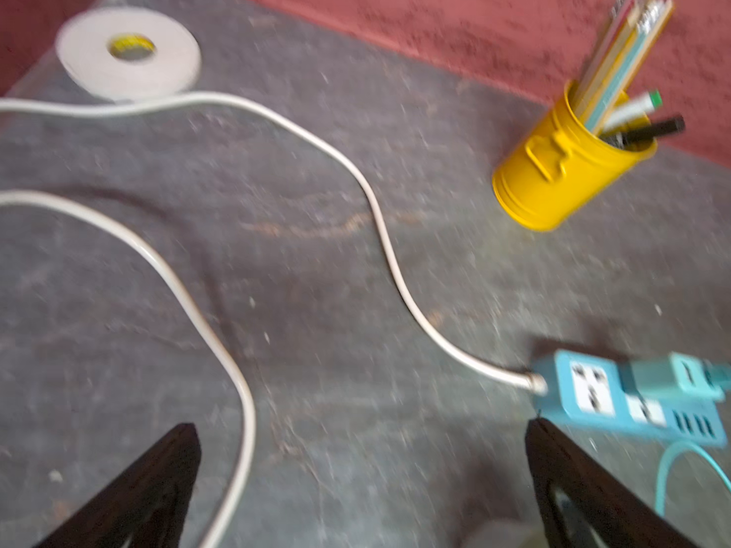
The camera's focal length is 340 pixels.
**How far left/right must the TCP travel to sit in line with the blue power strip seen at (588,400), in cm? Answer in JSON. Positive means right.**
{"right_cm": 18.1}

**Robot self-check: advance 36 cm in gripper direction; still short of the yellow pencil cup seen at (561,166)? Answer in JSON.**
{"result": false}

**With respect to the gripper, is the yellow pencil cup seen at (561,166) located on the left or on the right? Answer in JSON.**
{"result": "right"}

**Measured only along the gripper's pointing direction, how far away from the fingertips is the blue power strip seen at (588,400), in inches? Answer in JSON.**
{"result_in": 4.9}

